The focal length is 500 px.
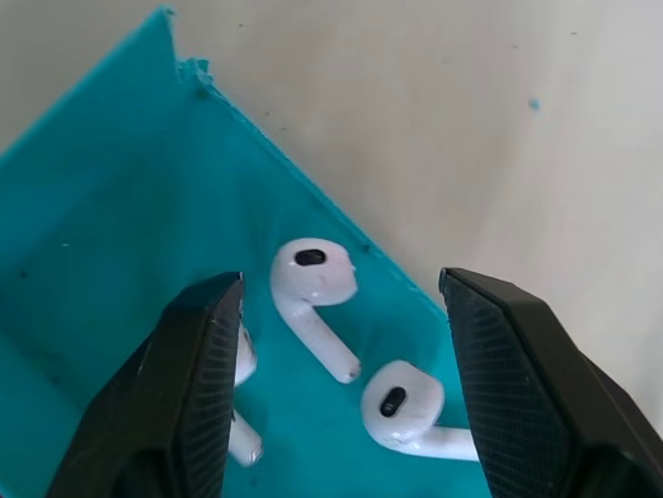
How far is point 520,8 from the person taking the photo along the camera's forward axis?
0.130 meters

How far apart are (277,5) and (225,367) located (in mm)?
86

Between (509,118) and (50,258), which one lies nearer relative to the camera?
(50,258)

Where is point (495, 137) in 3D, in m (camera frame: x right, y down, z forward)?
(0.041, -0.028, 0.127)

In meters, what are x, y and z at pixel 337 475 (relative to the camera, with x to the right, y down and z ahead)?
(0.001, 0.049, 0.109)

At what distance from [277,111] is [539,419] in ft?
0.285

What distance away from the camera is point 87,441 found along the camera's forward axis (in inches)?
2.32

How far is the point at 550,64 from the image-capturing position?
0.130 m

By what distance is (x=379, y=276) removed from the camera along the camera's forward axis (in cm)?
11.7

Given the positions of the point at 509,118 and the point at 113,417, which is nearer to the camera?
the point at 113,417

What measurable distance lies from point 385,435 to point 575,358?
0.050m

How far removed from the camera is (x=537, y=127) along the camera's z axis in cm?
12.8

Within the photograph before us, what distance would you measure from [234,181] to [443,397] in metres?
0.066

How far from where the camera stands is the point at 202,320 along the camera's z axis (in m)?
0.078

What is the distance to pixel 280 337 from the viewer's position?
0.111m

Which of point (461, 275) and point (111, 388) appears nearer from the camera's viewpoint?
point (111, 388)

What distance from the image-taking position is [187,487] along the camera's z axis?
2.40 inches
